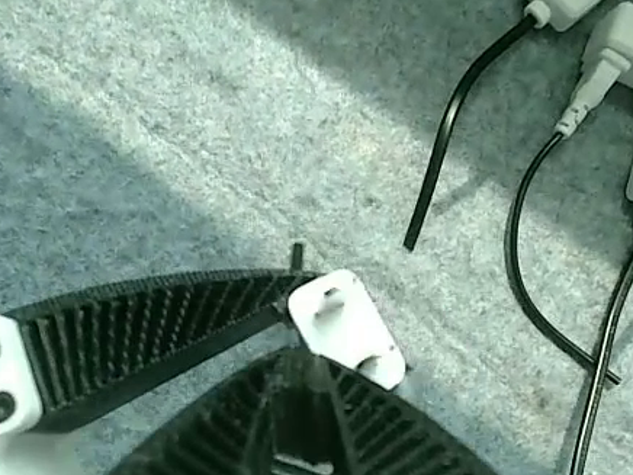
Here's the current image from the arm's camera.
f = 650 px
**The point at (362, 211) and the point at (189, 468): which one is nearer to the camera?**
The point at (189, 468).

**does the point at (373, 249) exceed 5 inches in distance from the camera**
Yes.

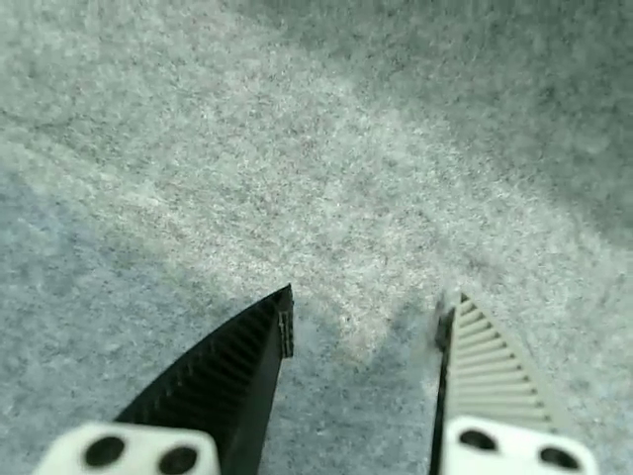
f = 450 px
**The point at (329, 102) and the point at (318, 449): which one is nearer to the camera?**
The point at (329, 102).

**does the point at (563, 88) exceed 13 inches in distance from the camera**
No.

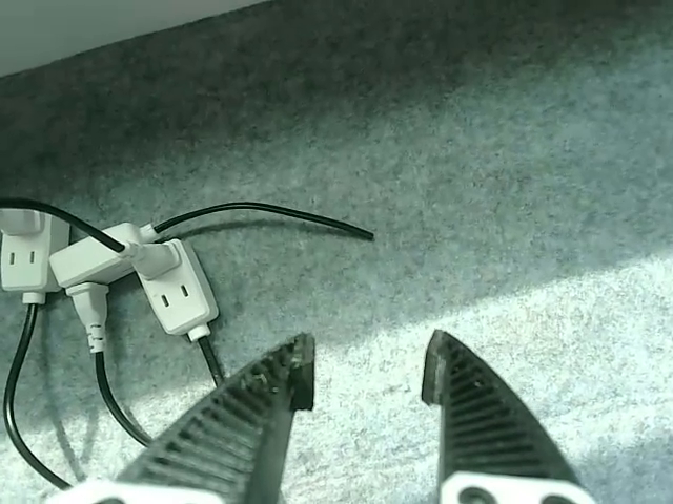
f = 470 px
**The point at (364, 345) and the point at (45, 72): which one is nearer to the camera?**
The point at (364, 345).

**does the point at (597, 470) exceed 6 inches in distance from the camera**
Yes.

